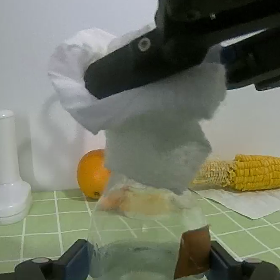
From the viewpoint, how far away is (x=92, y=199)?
1.289ft

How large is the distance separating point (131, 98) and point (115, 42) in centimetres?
2.8

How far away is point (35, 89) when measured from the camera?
0.39 meters

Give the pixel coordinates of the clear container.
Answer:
(144, 246)

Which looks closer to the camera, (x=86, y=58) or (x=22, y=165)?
(x=86, y=58)

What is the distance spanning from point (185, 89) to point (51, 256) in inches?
8.46

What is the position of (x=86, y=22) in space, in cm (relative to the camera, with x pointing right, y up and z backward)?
(-7.0, 15.5, -38.6)

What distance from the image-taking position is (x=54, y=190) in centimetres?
41.9

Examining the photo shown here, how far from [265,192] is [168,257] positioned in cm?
34.8

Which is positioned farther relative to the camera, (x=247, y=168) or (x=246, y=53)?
(x=247, y=168)

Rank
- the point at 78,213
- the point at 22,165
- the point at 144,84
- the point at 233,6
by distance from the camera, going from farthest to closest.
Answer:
the point at 22,165 > the point at 78,213 > the point at 144,84 > the point at 233,6

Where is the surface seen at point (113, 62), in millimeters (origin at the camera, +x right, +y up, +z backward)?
(-10, 29, -113)

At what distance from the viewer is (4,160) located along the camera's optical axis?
0.35 meters

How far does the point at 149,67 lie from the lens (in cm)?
10.7

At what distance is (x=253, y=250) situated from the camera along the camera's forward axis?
0.27 m

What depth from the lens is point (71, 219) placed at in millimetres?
336

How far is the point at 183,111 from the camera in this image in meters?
0.12

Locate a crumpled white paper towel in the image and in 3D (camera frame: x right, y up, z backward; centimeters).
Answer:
(148, 116), at (0.3, 0.9, -12.1)

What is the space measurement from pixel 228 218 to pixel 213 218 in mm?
18
